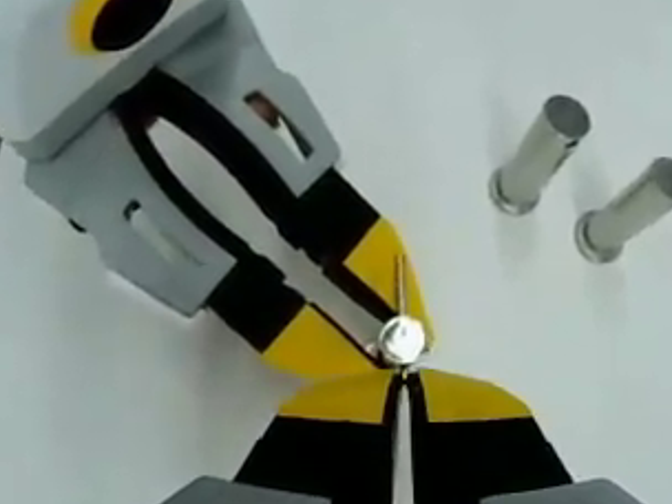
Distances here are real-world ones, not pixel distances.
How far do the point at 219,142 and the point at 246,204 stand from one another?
2.80 inches

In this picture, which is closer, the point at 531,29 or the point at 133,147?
the point at 133,147

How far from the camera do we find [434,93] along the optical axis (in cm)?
22.9

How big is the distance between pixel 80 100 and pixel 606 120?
0.252m

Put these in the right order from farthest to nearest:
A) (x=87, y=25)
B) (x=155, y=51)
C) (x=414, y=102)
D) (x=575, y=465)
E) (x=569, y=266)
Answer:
1. (x=414, y=102)
2. (x=569, y=266)
3. (x=575, y=465)
4. (x=155, y=51)
5. (x=87, y=25)

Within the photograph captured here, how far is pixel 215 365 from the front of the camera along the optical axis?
18.7 cm

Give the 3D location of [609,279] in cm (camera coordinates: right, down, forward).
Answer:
(12.7, 1.8, 19.5)

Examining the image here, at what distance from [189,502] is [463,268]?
162mm

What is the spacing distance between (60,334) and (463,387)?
17.9 centimetres

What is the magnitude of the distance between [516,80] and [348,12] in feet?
0.350

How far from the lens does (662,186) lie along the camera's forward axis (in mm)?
140

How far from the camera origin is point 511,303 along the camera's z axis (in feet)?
0.634

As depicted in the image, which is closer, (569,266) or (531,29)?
(569,266)

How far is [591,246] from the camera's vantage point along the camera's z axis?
0.195 m

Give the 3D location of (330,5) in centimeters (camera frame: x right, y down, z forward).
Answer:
(-0.6, -14.5, 25.1)

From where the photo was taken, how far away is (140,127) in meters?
0.129

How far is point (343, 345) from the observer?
139 millimetres

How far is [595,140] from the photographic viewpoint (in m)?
0.219

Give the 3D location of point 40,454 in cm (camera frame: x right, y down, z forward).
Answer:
(-13.7, 10.0, 17.1)

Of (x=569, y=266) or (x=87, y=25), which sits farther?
(x=569, y=266)

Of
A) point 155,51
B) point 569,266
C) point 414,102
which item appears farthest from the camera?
point 414,102

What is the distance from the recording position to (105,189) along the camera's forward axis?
118 millimetres

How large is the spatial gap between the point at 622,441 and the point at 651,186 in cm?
11.5
